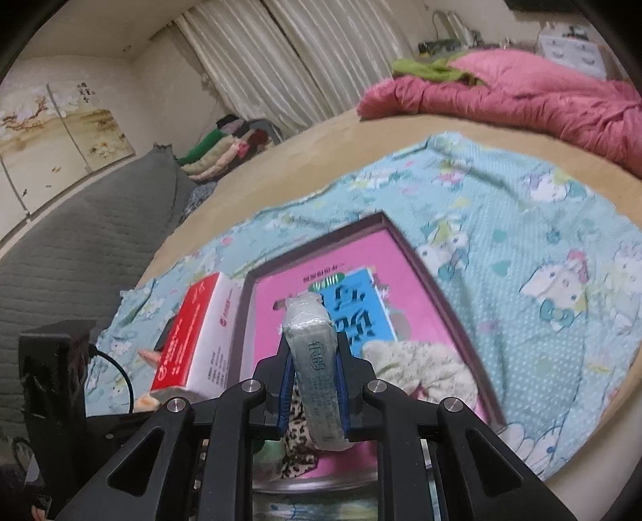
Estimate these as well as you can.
farthest of the green-white tissue pack at <315, 361> and the pale floral cloth at <417, 369> = the pale floral cloth
Distance (the Hello Kitty sheet at <522, 241>, the pale floral cloth at <417, 369>) = 196mm
camera range to the Hello Kitty sheet at <522, 241> = 206mm
the spot at <429, 102> z distance from camera = 627mm
distance the green-white tissue pack at <315, 361> to the spot at <181, 106> = 3140mm
depth reading for the spot at <181, 106> = 2026mm
camera depth of the spot at <312, 402> = 103mm
